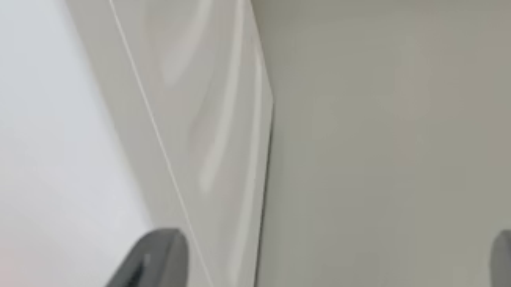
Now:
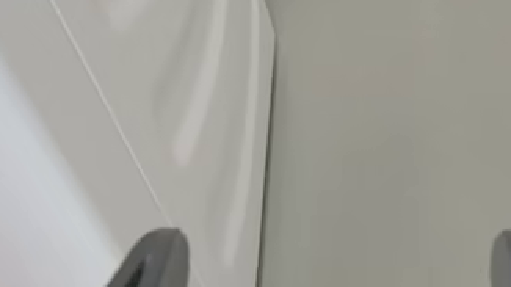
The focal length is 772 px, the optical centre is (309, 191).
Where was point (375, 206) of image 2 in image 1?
[356, 245]
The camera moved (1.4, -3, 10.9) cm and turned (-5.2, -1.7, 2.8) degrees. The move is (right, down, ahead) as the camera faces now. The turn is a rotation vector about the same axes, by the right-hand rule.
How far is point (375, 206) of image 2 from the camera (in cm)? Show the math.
Match in image 1: (356, 245)
Lens distortion: small
Corrected for the turn = (356, 245) rotated by (5.2, 1.7, -2.8) degrees = (380, 172)
Shift in y = 172 - 206 = -34 px
Pixels from centre = 172 - 191 = -19 px
Depth = (focal length * move down - pixels from centre * move ahead) / shift = (772 * (-3) - (-19) * 10.9) / (-34) = (-2316 - (-207.1)) / (-34) = -2108.9 / (-34) = 62.0 cm
